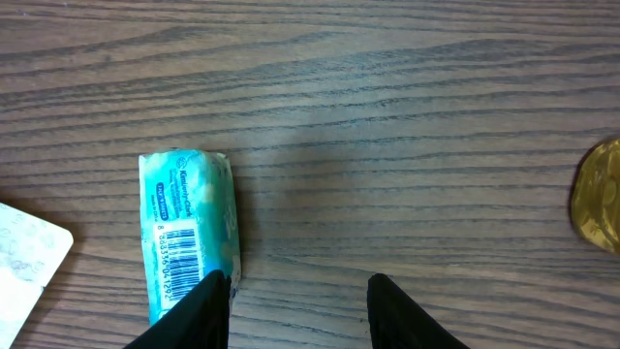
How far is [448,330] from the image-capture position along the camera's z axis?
0.545ft

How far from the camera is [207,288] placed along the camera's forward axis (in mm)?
80

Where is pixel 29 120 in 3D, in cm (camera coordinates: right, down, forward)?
(-15.1, -2.8, 16.9)

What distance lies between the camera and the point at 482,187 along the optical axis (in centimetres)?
16.3

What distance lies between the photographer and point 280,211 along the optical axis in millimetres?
167

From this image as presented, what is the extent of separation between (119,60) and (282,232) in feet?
0.42

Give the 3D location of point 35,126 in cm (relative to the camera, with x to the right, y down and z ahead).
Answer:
(-14.8, -2.5, 16.9)

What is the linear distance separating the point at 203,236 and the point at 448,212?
0.12m

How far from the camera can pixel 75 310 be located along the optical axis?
172 millimetres

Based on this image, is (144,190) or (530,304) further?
(530,304)

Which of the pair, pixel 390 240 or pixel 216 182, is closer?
pixel 216 182

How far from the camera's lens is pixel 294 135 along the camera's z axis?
0.17 meters

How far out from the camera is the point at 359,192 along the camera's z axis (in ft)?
0.54

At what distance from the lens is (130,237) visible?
0.17 meters

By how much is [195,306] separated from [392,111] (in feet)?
0.43

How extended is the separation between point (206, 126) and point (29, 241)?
104mm
